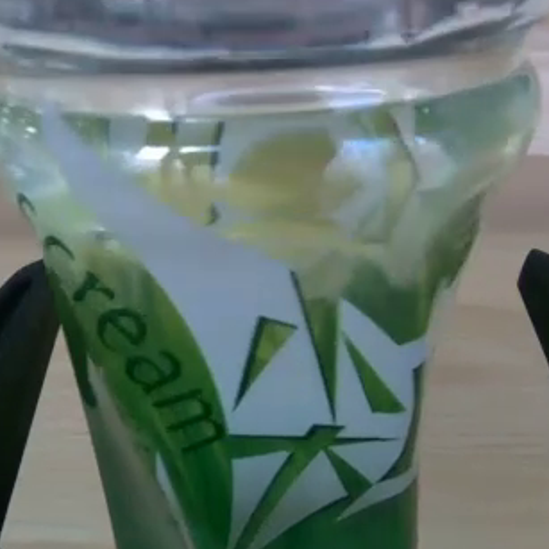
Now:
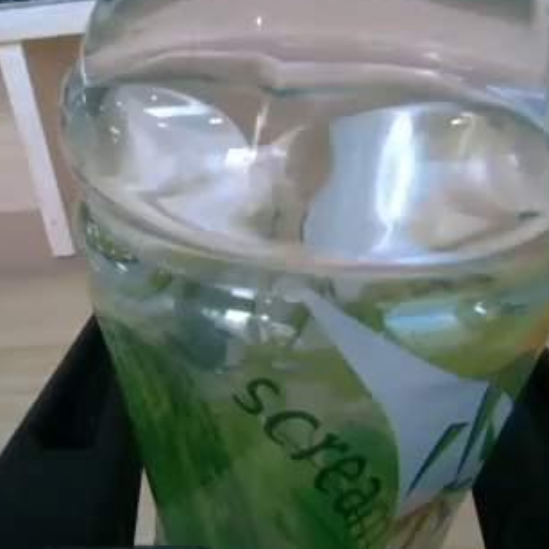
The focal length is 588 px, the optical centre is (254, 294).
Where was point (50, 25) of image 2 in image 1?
out of view
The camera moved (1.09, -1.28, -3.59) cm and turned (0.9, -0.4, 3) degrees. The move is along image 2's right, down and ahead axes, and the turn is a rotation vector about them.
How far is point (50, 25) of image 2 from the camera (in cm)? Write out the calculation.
Match in image 1: out of view, so can't triangulate
Depth by eye ≈ 37.2 cm
